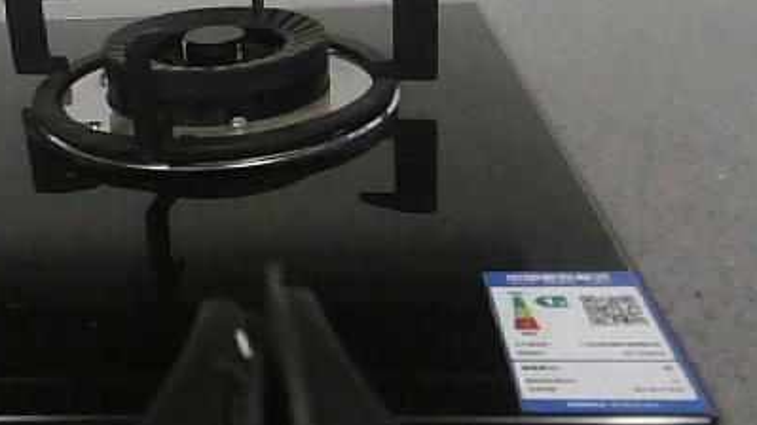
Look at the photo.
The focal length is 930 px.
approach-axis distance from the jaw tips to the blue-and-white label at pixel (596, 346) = 12.2 cm
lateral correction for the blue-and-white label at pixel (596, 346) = right
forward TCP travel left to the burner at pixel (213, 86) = 28.7 cm
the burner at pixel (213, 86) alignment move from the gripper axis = left: 1.8 cm and down: 6.1 cm
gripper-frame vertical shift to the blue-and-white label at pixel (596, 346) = down: 7.9 cm
